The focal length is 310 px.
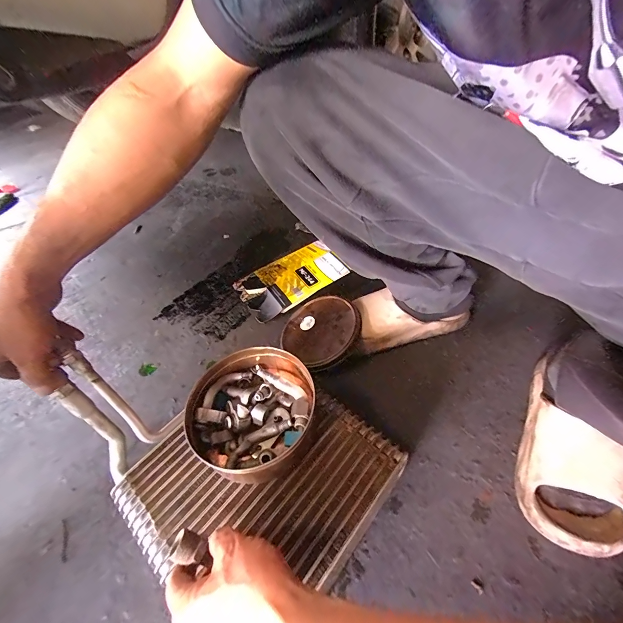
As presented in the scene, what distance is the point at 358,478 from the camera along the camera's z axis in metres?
0.341

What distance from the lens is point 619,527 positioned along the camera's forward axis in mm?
335

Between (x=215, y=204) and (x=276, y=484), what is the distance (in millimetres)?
818

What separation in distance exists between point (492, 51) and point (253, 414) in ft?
1.221

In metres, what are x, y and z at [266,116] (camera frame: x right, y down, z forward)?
(-0.039, -0.170, 0.273)

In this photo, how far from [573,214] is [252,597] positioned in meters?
0.330

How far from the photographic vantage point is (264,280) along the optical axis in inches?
27.46

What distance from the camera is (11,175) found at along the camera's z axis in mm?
1253

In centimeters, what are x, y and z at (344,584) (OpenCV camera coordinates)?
(3.8, 30.8, 35.3)

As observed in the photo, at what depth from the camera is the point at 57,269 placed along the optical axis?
0.292 metres

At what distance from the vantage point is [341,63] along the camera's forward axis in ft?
0.802

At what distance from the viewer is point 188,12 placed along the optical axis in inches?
9.16

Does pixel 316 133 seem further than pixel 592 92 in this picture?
Yes

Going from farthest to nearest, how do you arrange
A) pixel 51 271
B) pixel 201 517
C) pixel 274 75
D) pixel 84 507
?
1. pixel 84 507
2. pixel 201 517
3. pixel 51 271
4. pixel 274 75

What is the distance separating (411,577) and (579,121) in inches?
17.43

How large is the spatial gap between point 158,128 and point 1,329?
233 millimetres

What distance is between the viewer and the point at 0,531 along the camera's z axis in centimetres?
41.7

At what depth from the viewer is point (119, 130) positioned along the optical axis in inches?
10.13

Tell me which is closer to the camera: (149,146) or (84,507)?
(149,146)

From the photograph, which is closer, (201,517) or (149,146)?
(149,146)

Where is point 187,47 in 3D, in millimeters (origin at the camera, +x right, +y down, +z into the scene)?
(-97, -207, 245)

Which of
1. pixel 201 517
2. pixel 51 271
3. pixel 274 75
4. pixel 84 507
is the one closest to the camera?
pixel 274 75

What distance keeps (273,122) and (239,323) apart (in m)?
0.420
